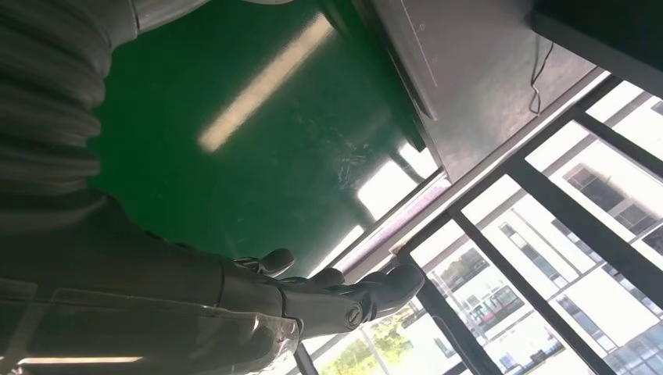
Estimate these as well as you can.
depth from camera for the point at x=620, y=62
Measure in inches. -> around 12.5 in
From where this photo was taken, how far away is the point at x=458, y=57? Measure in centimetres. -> around 35.6 cm
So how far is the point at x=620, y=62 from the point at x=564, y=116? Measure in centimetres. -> around 225.5 cm
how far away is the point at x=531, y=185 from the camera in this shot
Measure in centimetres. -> around 215.2 cm
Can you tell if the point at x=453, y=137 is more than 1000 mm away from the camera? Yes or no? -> no
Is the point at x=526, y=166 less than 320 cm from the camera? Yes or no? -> yes
